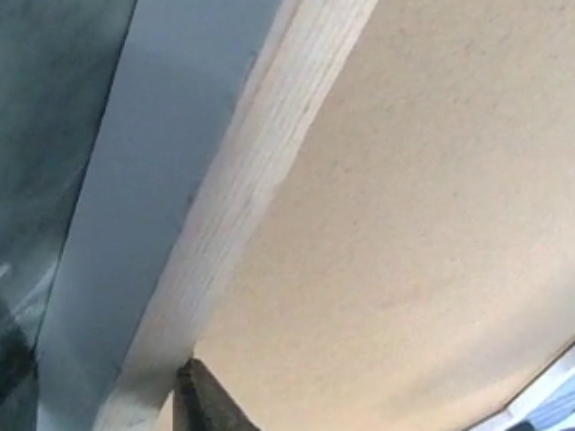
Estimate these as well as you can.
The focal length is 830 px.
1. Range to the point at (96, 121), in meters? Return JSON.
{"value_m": 0.109}
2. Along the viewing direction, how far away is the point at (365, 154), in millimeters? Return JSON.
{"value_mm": 161}
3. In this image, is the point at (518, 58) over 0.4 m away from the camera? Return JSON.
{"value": false}
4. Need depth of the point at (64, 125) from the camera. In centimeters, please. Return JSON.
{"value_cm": 10.5}
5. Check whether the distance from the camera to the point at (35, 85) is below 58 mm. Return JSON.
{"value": false}
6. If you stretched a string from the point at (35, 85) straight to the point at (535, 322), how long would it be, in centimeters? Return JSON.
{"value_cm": 32.9}
